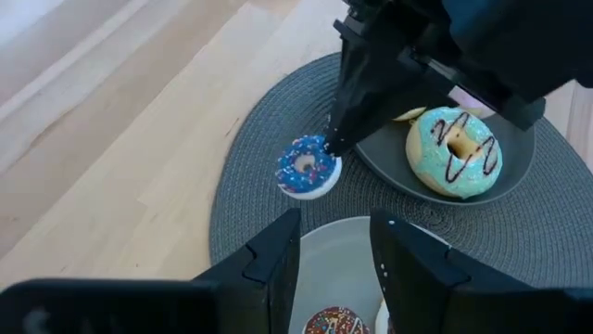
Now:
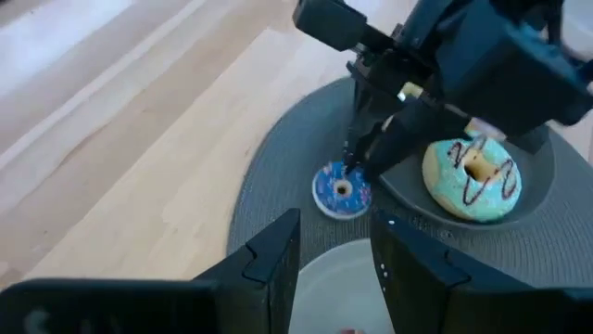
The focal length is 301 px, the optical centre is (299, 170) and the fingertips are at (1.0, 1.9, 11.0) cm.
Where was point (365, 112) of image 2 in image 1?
[355, 81]
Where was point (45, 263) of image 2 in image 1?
[17, 253]
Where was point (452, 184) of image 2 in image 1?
[435, 162]
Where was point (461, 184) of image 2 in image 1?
[444, 162]
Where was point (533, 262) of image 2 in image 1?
[512, 236]
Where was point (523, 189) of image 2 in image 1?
[503, 165]
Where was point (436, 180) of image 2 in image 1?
[420, 158]
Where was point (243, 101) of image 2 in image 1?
[223, 80]
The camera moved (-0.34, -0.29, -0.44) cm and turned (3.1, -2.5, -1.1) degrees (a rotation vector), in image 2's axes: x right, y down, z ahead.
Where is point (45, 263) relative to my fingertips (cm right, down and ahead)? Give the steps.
Match in image 1: (17, 253)
Lens distortion: small
Corrected for the turn = (17, 253) rotated by (-3.1, 2.5, 1.1) degrees = (35, 262)
Disparity in x = 35 - 45 = -10 px
Pixels from centre = 35 - 299 = -264 px
Depth = (focal length * move right - pixels from centre * move ahead) / disparity = (301 * (-0.34) - (-264) * (-0.44)) / (-10) = (-102.34 - 116.16) / (-10) = -218.5 / (-10) = 21.9 cm
Right of the camera ≈ -18.7 cm
Down from the camera ≈ 6.9 cm
From the fingertips = (right, down, depth) - fingertips = (-18.7, 6.9, 21.9) - (1.0, 1.9, 11.0) = (-19.7, 5.0, 10.9) cm
Would the fingertips close on that exact spot? no
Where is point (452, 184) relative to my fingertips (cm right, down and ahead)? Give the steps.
Match in image 1: (435, 162)
Lens distortion: small
Corrected for the turn = (435, 162) rotated by (-3.1, 2.5, 1.1) degrees = (451, 181)
Disparity in y = 181 - 184 = -3 px, too small to triangulate
Depth by eye ≈ 24.4 cm
Right of the camera ≈ 12.6 cm
Down from the camera ≈ 1.1 cm
From the fingertips = (right, down, depth) - fingertips = (12.6, 1.1, 24.4) - (1.0, 1.9, 11.0) = (11.6, -0.8, 13.4) cm
Would the fingertips close on that exact spot? no
